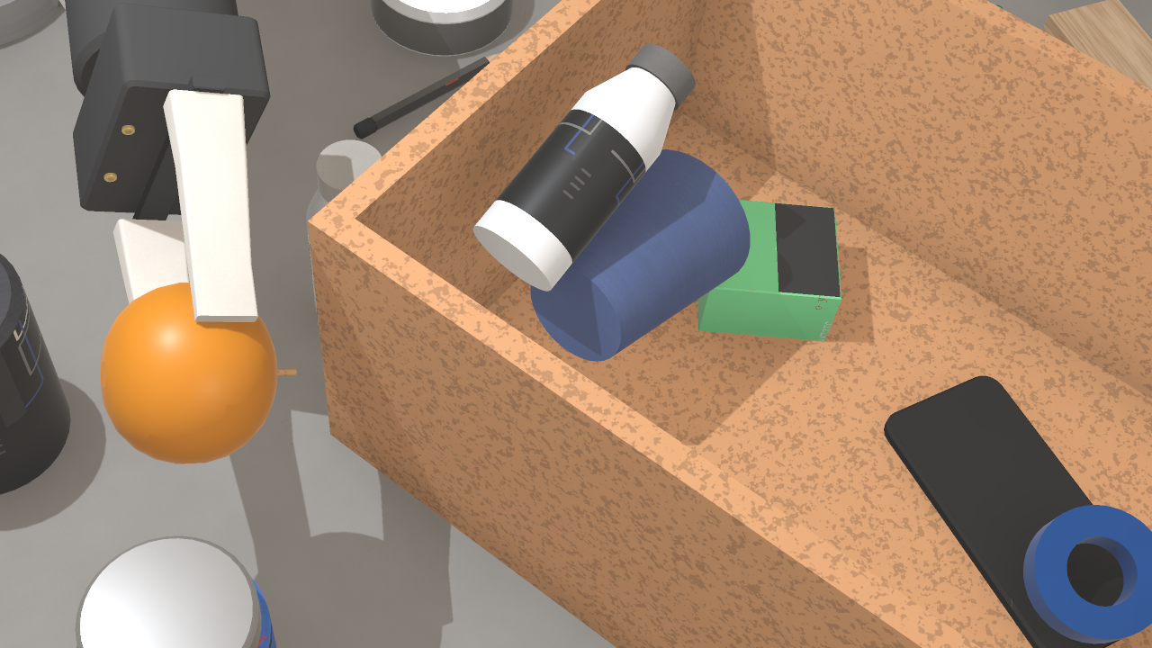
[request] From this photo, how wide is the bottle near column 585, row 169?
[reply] 4.2 centimeters
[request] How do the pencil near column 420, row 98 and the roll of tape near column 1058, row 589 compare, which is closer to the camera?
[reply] The roll of tape
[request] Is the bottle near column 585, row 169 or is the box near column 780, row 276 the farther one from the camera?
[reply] The box
